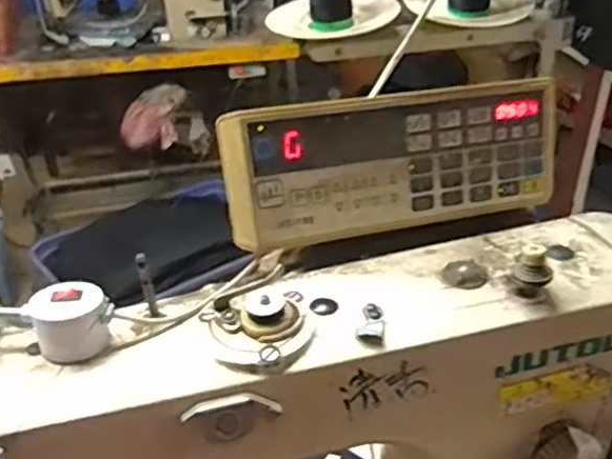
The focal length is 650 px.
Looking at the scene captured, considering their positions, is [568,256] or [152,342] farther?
[568,256]

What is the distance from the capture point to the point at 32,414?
323 millimetres

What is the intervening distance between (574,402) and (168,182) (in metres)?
1.752

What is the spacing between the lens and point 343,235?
1.376 ft

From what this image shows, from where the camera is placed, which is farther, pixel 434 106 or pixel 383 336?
pixel 434 106

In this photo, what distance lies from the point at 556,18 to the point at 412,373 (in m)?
0.447

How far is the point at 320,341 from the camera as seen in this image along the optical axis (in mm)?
352

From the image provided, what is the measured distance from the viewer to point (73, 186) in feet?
6.561

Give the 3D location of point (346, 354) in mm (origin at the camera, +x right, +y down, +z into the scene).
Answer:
(23, 69, 351)

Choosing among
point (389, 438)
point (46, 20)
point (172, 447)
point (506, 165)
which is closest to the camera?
point (172, 447)

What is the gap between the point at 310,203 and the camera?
40.7cm

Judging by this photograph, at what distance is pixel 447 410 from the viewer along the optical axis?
382mm

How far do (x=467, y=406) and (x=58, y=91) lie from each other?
230.2 centimetres

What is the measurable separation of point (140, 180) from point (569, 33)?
1.566 meters

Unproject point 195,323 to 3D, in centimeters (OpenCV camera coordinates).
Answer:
(-6.0, 5.4, 36.8)

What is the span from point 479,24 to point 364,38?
0.110 meters

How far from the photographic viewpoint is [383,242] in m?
0.427

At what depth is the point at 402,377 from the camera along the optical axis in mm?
360

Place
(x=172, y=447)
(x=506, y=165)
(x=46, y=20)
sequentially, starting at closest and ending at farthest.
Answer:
(x=172, y=447) < (x=506, y=165) < (x=46, y=20)

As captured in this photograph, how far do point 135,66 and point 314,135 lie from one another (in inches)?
50.53

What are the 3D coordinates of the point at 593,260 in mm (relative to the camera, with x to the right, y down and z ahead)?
(184, 20, 401)

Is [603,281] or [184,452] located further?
[603,281]

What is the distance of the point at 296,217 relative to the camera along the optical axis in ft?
1.335
